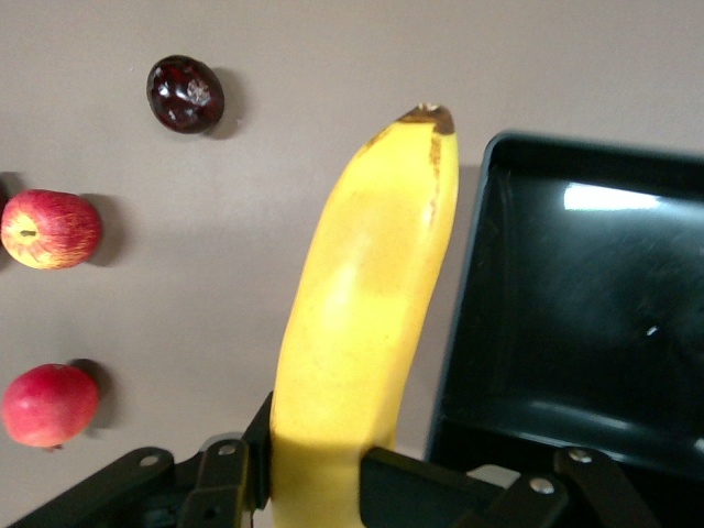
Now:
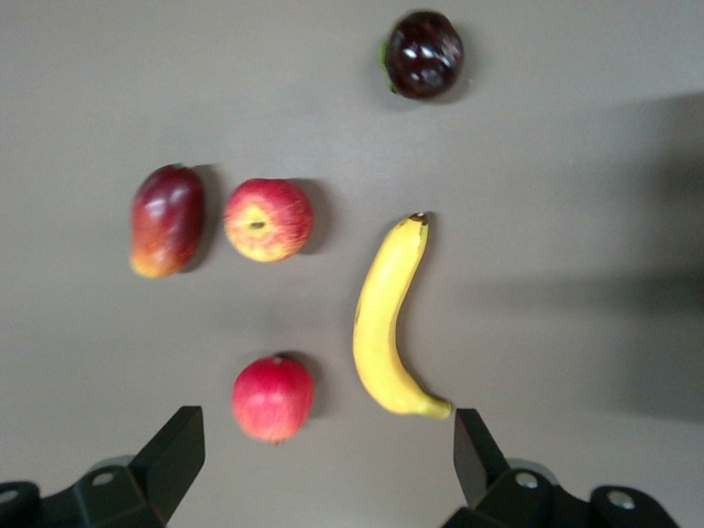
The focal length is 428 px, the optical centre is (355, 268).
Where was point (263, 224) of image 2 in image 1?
[34, 233]
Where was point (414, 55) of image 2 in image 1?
[166, 94]
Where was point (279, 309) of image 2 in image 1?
[74, 317]
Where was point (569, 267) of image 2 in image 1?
hidden
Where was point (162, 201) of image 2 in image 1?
out of view
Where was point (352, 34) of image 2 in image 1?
[143, 68]
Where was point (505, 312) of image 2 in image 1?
[268, 334]
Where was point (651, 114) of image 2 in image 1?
hidden
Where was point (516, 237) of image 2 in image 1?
[276, 264]
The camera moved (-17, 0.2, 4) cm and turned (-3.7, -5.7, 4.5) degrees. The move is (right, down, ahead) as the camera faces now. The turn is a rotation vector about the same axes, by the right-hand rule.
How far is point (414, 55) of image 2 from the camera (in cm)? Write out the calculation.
In image 1: (166, 94)
Lens distortion: small
Corrected for the turn = (166, 94) rotated by (3.7, 5.7, -4.5) degrees = (197, 82)
Shift in x = 197 − 414 = -217 px
Pixels from centre = 197 − 355 = -158 px
Depth = (focal length × move right − pixels from centre × move ahead) ÷ shift = (428 × (-17) − (-158) × 4) ÷ (-217) = (-7276 − (-632)) ÷ (-217) = -6644 ÷ (-217) = 30.6 cm
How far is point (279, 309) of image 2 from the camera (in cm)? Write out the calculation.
In image 1: (74, 317)
Lens distortion: small
Corrected for the turn = (74, 317) rotated by (3.7, 5.7, -4.5) degrees = (136, 306)
Shift in x = 136 − 279 = -143 px
Pixels from centre = 136 − 355 = -219 px
Depth = (focal length × move right − pixels from centre × move ahead) ÷ shift = (428 × (-17) − (-219) × 4) ÷ (-143) = (-7276 − (-876)) ÷ (-143) = -6400 ÷ (-143) = 44.8 cm
